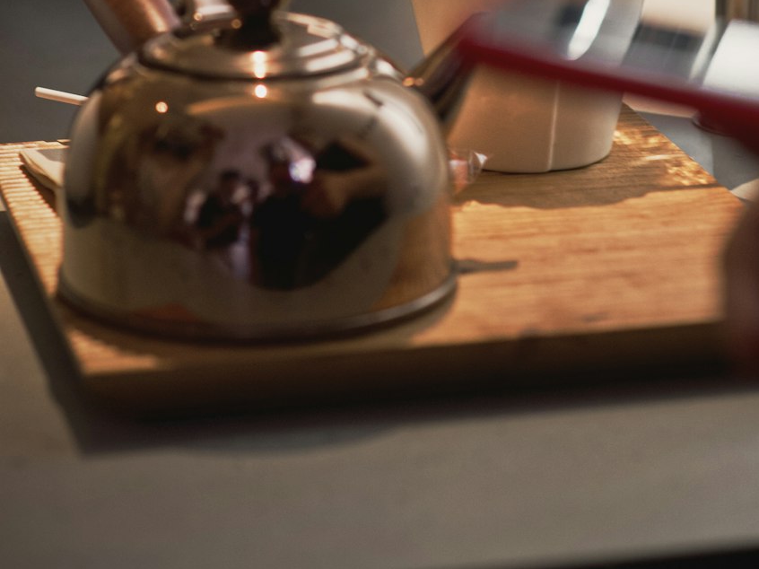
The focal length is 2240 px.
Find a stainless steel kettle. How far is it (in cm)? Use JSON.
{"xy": [247, 153], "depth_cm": 72.9}
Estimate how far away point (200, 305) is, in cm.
73.0
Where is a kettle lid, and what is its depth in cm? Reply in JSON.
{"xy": [256, 22], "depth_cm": 76.3}
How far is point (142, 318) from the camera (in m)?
0.739
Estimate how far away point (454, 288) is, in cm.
77.0
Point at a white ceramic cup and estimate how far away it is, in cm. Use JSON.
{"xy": [512, 98], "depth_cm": 87.9}
